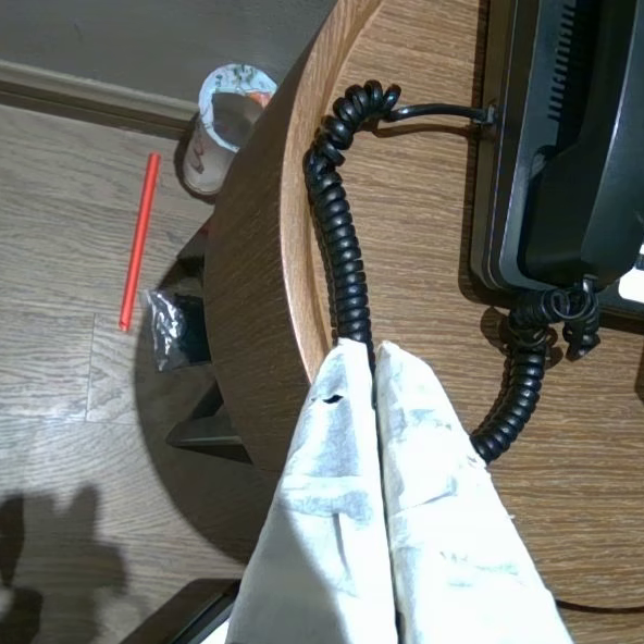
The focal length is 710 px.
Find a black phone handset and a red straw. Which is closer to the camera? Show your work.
Black phone handset: at (550, 306), depth ≈ 32.1 cm
Red straw: at (155, 159), depth ≈ 91.6 cm
Comparison: 32.1 < 91.6
Closer to the camera: black phone handset
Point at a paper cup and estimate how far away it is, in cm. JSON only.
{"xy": [237, 88], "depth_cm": 77.4}
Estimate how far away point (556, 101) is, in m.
0.32
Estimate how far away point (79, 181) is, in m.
0.88
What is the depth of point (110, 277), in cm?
89.2
